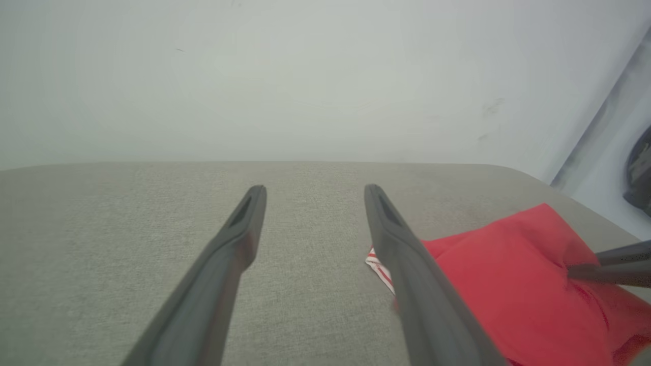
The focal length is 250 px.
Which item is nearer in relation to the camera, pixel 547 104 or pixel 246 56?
pixel 246 56

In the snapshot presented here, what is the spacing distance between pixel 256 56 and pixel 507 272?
1.802 ft

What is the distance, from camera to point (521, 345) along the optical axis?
0.206 m

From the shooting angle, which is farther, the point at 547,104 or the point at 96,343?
the point at 547,104

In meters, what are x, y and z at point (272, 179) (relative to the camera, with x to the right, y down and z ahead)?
(-0.082, 0.008, 0.394)

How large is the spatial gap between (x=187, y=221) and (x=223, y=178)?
0.109m

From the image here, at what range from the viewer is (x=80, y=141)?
0.497 meters

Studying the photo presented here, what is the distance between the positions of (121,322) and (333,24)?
0.577m

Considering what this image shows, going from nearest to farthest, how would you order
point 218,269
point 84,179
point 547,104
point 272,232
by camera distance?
point 218,269
point 272,232
point 84,179
point 547,104

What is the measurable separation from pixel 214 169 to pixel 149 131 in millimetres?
245

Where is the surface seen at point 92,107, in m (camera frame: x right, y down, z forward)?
(-0.463, -0.133, 0.476)

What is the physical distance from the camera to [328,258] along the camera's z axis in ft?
0.855

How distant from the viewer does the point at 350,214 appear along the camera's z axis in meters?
0.331

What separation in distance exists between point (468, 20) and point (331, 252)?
2.165ft

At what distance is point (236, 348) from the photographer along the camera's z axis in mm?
178

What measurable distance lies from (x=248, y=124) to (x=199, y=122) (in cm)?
10.5

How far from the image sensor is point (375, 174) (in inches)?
18.09

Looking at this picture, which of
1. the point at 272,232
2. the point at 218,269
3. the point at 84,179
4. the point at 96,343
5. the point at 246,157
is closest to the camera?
the point at 218,269

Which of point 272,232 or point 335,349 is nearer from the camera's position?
point 335,349

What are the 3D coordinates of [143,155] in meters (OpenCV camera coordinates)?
(-0.402, -0.041, 0.543)

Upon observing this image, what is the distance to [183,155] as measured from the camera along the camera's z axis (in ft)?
1.858

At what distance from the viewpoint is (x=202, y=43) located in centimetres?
47.8

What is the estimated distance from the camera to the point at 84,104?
0.470 m
